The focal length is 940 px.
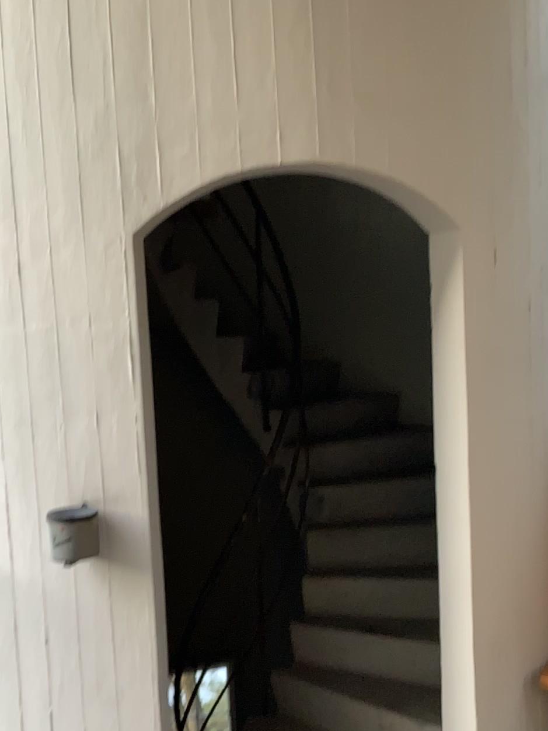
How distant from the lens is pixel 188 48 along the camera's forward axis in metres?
2.84

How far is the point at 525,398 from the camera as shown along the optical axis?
350cm

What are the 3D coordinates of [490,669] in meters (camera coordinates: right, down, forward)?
(0.76, 1.06, 3.21)

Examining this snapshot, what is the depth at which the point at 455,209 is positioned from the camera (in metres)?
3.15

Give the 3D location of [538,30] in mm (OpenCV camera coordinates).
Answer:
(1024, -1293, 3694)

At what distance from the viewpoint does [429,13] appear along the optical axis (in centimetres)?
306

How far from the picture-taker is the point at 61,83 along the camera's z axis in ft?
9.48

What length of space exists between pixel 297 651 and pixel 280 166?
2270 mm

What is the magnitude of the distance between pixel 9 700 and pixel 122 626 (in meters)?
0.53

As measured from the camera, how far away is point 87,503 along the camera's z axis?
293 cm

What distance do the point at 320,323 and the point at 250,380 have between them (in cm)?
46

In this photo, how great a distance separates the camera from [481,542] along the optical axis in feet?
10.4

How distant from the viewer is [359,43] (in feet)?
9.63

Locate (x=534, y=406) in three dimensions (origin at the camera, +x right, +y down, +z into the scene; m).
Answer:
(1.01, 0.16, 3.61)

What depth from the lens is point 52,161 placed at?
2.91 meters

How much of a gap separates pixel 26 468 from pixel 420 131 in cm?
166

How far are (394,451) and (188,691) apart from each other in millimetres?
1887
